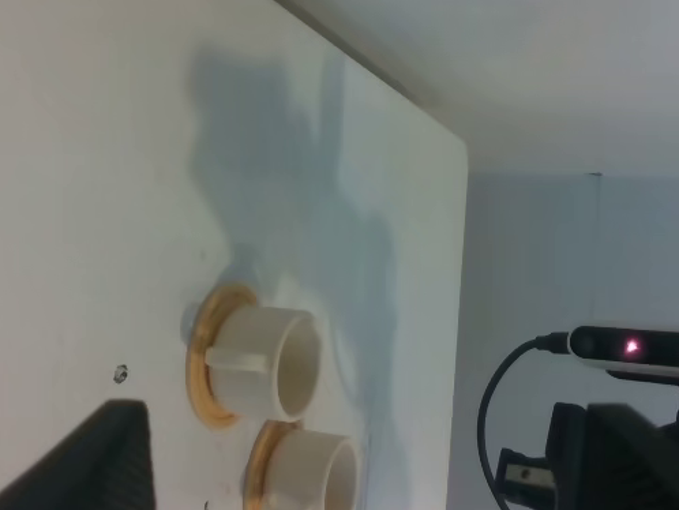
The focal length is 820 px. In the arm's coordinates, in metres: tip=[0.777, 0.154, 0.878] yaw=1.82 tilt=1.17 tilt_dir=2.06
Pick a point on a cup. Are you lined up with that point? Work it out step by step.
Cup: pixel (263, 356)
Where the gripper would land if lowered vertically: left of the image
Offset right in the image ≈ 0.209 m
Offset up in the image ≈ -0.076 m
Image right, in the arm's axes = (cos(yaw), sin(yaw)) = (cos(1.82), sin(1.82)) = (-0.247, 0.969)
Image up, in the arm's axes = (-sin(yaw), cos(yaw)) = (-0.969, -0.247)
Move = offset right × image right + offset up × image up = 0.209 × (-0.247, 0.969) + (-0.076) × (-0.969, -0.247) = (0.022, 0.221) m
Goal = tip + move = (0.777, 0.154) + (0.022, 0.221) = (0.799, 0.375) m
Distance to move = √(0.022² + 0.221²) = 0.222 m
Lined up (within 0.02 m)? 0.222 ≥ 0.02, so no
